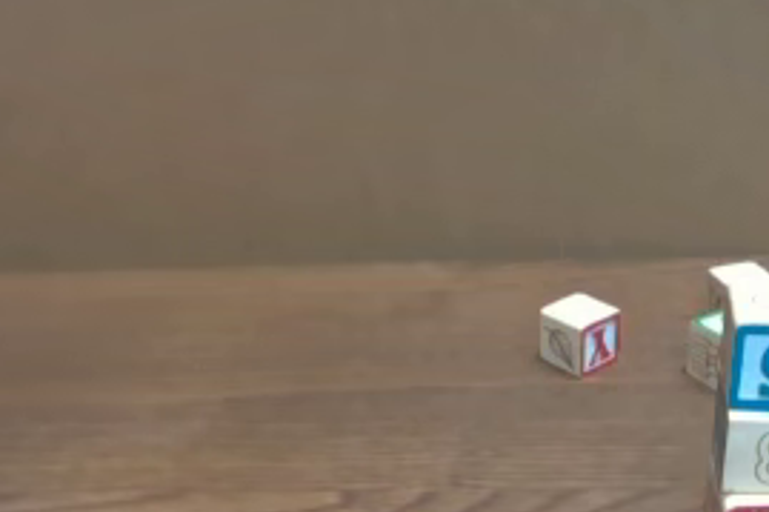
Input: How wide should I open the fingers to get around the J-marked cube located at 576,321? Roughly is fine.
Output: The physical width of the J-marked cube located at 576,321 comes out to 4 cm.
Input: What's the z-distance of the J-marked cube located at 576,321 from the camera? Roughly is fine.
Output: The camera is separated from the J-marked cube located at 576,321 by 47 cm.
